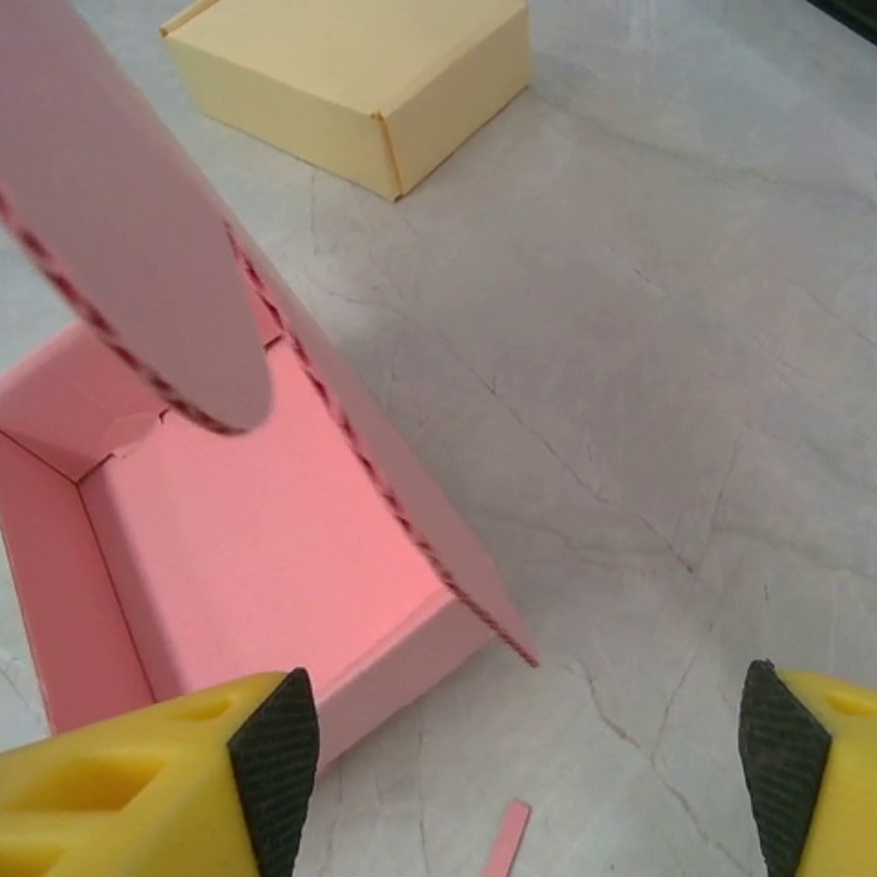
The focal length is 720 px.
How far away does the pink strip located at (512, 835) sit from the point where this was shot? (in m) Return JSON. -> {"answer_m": 0.19}
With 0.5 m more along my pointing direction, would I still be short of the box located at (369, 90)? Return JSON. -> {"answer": false}
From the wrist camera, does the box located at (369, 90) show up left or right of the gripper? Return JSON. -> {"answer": "left"}
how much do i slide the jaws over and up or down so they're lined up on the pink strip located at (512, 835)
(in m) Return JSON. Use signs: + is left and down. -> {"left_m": 0.00, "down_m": 0.11}
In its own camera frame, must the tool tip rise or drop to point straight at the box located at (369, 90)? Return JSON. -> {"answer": "up"}
